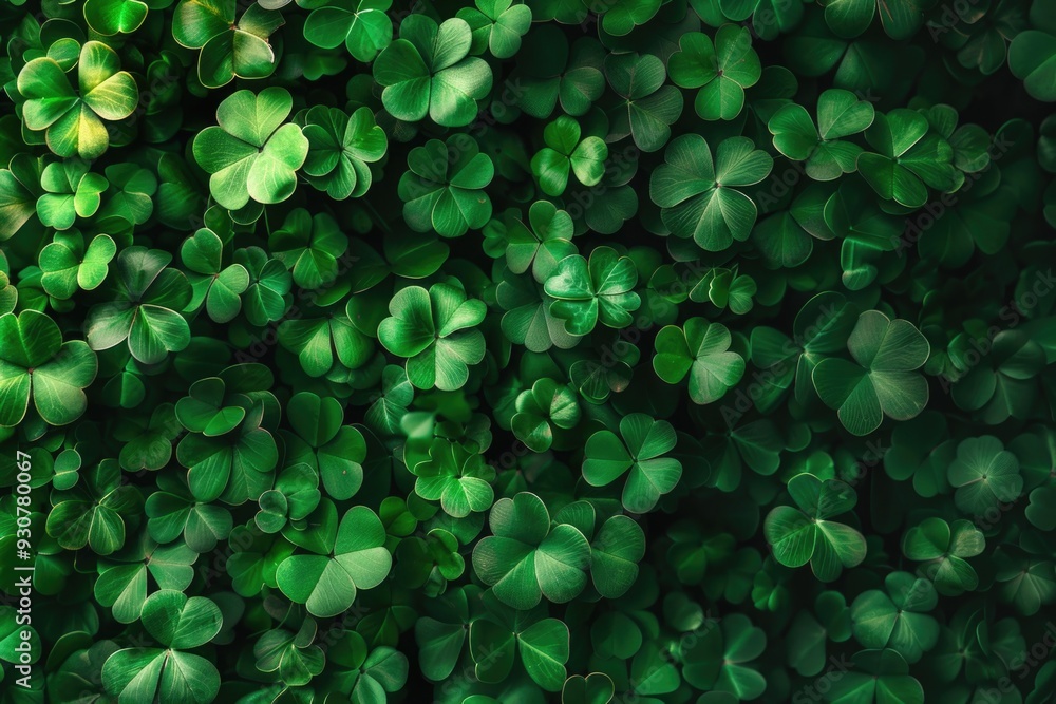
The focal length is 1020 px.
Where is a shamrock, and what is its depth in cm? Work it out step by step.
Location: (709, 189)
Edges: (676, 235), (746, 137)
Size in pixels = √((746 − 676)² + (235 − 137)²) = 120 px
Physical size ≈ 2.4 cm
Distance from the camera = focal length × physical size / size in pixels = 1020 × 2.4 / 120 = 20.4 cm
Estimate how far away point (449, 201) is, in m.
0.20
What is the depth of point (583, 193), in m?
0.20
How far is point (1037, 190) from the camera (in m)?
0.22
